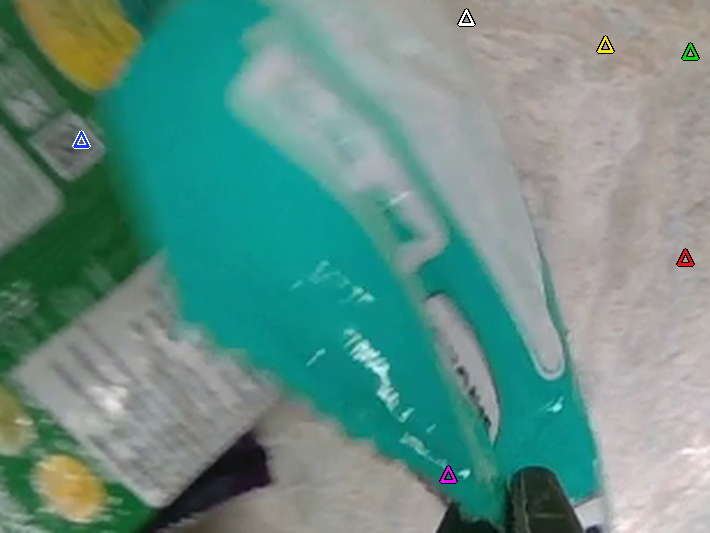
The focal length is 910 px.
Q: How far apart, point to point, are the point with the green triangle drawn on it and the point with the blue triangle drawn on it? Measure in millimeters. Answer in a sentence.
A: It comes to 171 mm.
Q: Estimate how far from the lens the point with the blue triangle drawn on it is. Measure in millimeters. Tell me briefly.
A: 220 mm.
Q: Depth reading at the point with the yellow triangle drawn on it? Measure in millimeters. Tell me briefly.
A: Estimated at 258 mm.
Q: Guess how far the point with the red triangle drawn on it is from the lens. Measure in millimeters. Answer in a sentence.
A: I'd estimate 259 mm.
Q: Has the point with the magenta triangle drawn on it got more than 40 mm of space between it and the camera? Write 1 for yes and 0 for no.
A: 1
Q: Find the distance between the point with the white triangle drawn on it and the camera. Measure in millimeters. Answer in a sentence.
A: The point with the white triangle drawn on it sits about 259 mm away.
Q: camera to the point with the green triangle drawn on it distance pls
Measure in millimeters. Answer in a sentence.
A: I'd say 258 mm.
